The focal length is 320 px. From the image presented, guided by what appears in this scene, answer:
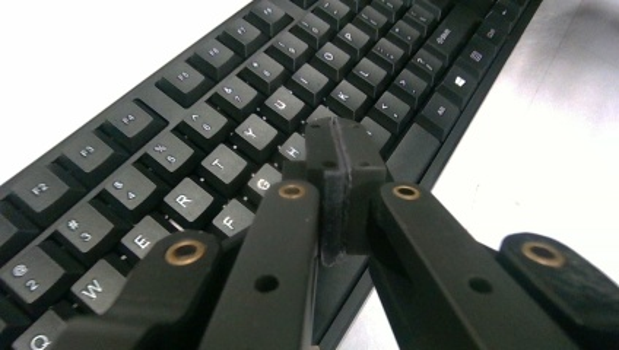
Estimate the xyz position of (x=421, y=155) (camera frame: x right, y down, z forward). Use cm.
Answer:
(4.9, -0.9, 14.1)

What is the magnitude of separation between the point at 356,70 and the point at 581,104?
0.15m

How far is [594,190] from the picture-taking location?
170 millimetres

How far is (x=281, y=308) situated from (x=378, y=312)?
3.70 inches

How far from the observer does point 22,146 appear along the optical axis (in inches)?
5.34

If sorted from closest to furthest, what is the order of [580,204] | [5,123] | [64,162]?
[64,162], [5,123], [580,204]

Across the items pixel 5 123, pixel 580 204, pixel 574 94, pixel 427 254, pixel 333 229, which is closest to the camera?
pixel 427 254

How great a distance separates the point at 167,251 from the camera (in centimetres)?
6.2

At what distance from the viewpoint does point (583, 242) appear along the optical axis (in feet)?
0.51

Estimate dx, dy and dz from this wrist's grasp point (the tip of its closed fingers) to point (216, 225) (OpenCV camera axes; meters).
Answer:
(-0.038, 0.023, 0.005)

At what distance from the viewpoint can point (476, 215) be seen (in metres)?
0.15

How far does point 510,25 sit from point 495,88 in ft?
0.12

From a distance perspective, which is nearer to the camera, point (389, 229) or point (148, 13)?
point (389, 229)

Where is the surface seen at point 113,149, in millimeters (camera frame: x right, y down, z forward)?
(-74, -10, 119)

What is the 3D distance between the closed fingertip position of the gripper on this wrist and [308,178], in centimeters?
2.7

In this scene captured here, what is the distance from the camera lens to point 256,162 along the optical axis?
5.10 inches

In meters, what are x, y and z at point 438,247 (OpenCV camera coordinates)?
(0.024, 0.014, 0.059)

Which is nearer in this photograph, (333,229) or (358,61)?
(333,229)

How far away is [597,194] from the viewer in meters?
0.17

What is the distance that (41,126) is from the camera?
0.14 m

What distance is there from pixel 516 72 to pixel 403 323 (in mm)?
198

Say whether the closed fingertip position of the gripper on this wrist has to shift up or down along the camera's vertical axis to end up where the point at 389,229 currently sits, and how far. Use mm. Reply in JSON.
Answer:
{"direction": "down", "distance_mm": 17}

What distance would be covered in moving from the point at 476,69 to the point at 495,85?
0.115ft

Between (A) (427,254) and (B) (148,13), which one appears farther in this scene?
(B) (148,13)

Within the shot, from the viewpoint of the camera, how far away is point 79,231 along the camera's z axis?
4.14 inches

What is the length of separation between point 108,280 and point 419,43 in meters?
0.18

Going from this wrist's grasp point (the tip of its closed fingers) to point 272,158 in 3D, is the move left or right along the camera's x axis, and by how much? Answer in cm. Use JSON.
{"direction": "left", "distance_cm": 2.0}
